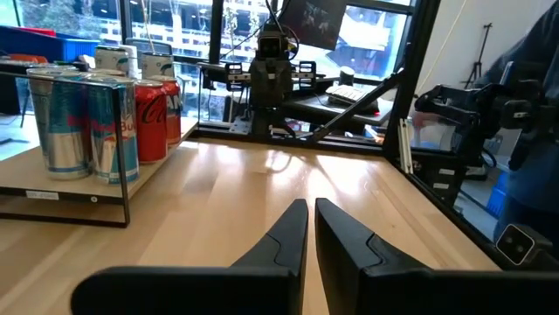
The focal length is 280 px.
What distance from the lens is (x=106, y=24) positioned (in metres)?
3.124

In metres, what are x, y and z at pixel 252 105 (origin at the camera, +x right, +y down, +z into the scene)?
(-0.075, -0.141, 0.726)

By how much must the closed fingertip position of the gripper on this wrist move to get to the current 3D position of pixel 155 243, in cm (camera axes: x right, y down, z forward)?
(-16.3, 8.2, 23.1)

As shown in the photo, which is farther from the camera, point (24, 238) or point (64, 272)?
point (24, 238)

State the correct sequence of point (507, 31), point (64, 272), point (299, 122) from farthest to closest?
point (507, 31) > point (299, 122) > point (64, 272)

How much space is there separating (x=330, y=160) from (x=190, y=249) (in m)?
0.439

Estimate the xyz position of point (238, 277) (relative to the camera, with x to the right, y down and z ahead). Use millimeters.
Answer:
(-5, 14, 34)

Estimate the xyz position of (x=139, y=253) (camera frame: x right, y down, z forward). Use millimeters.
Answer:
(-164, 106, 322)

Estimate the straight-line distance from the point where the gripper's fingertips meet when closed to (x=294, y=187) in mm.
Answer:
427

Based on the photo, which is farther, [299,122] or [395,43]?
[395,43]

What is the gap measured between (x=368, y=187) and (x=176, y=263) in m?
0.402

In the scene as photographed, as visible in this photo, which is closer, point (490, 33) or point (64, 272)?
point (64, 272)

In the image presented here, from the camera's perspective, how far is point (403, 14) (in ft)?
11.305

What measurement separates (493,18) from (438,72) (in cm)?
75.0

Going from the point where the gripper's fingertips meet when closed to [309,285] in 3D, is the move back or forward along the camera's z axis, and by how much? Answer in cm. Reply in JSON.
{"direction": "forward", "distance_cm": 20.3}

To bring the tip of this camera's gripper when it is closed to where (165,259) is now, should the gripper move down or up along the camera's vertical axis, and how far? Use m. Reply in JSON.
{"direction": "down", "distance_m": 0.093}

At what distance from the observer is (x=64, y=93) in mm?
324

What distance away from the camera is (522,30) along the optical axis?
3045 mm

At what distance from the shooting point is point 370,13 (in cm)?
345.3

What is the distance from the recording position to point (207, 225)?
1.281 ft

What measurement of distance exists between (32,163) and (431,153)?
2.893 ft

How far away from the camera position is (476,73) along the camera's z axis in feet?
10.704

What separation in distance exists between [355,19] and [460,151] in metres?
3.186

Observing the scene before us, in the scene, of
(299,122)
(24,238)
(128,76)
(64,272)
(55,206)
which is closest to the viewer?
(64,272)

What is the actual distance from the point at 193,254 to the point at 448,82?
3.771 metres

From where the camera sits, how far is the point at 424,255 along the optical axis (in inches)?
15.40

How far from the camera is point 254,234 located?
38.3cm
